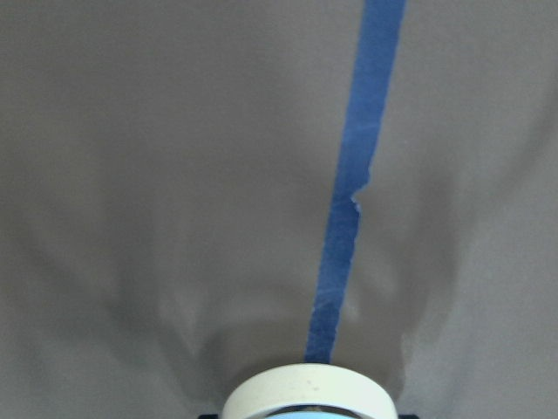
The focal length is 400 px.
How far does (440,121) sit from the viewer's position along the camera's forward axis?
109mm

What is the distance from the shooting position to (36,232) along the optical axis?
4.93 inches

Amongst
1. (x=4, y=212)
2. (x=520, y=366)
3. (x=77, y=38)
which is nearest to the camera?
(x=77, y=38)

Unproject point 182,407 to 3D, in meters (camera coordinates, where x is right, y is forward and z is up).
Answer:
(-0.038, 0.159, -0.077)

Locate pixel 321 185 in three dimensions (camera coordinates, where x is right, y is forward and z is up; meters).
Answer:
(0.012, 0.117, 0.007)

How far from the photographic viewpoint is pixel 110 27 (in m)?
0.100

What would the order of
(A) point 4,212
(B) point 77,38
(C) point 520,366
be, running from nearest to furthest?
1. (B) point 77,38
2. (A) point 4,212
3. (C) point 520,366

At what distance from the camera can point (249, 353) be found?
146mm

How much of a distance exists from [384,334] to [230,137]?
0.086m

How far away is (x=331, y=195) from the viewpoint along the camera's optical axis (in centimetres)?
11.9

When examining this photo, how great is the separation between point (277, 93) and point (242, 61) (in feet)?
0.039

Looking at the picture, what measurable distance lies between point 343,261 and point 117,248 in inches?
2.83

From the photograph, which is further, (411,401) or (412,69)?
(411,401)

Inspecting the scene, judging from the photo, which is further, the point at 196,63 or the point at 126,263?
the point at 126,263

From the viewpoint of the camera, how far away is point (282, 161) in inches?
4.51

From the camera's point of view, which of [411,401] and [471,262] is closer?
[471,262]

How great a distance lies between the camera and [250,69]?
104 millimetres

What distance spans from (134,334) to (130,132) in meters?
0.073

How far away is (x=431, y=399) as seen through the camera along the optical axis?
0.511 ft

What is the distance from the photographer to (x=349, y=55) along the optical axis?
102mm

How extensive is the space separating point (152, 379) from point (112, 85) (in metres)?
0.107

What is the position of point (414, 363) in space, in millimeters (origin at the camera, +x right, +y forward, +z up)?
(49, 147, -55)

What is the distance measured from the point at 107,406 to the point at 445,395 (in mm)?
131
